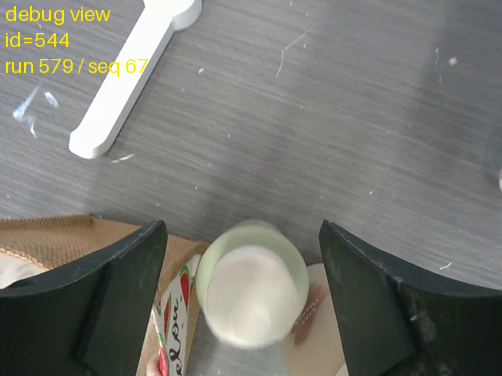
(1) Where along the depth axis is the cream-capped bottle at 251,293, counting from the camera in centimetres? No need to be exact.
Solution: Maybe 14 centimeters.
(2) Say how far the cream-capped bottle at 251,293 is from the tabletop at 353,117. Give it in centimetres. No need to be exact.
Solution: Looks like 24 centimeters.
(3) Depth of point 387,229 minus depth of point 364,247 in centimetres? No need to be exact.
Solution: Point 387,229 is farther by 20 centimeters.
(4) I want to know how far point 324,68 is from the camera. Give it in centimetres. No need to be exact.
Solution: Somewhere near 32 centimeters.
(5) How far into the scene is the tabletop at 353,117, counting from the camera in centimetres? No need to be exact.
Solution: Looks like 31 centimeters.
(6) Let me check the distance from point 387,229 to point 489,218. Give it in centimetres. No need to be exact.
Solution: Close to 10 centimeters.
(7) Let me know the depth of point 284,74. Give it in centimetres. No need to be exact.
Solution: 32 centimeters from the camera.
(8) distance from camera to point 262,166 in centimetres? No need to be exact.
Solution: Depth: 31 centimeters.
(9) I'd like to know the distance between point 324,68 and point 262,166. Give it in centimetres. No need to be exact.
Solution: I'd say 12 centimeters.
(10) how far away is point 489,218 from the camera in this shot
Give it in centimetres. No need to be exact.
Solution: 30 centimeters from the camera.
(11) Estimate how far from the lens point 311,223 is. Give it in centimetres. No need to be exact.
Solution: That's 31 centimeters.
